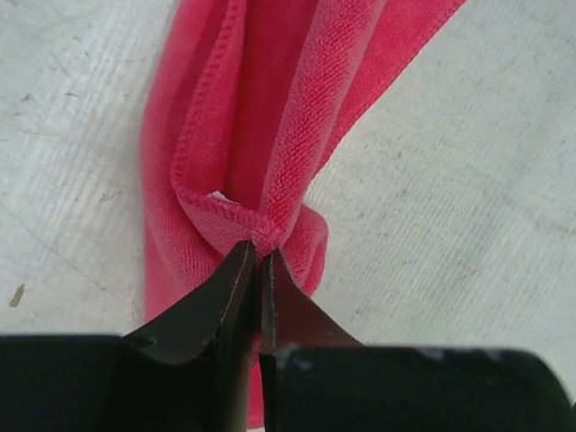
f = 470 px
Question: depth of the point at x=450, y=211
Give it in centimetres. Use a full sentence.
Answer: The point at x=450, y=211 has a depth from the camera of 25.4 cm.

Question: What's the range from the camera to the point at x=414, y=60? Give it in centimetres. Use a full sentence.
Answer: The distance from the camera to the point at x=414, y=60 is 22.5 cm.

Question: The point at x=30, y=269 is how far from the camera? Give it in centimetres. Use a full sentence.
Answer: The point at x=30, y=269 lies at roughly 20.9 cm from the camera.

